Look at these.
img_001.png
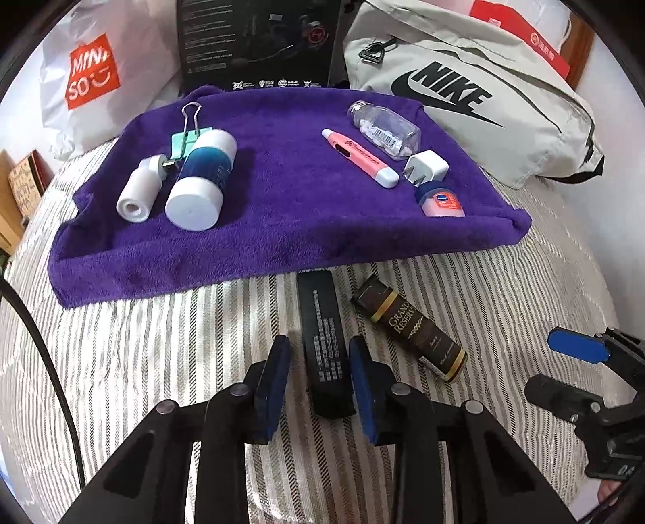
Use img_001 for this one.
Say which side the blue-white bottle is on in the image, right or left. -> Left
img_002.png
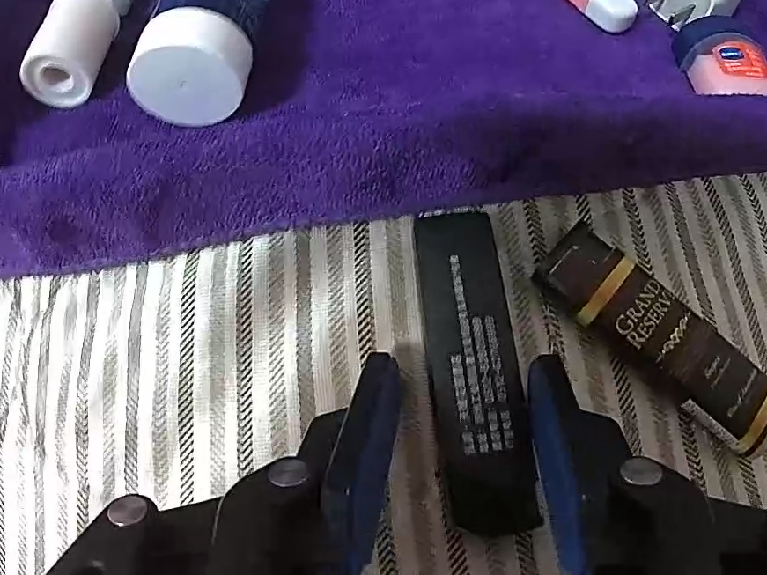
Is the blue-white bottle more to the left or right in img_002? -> Left
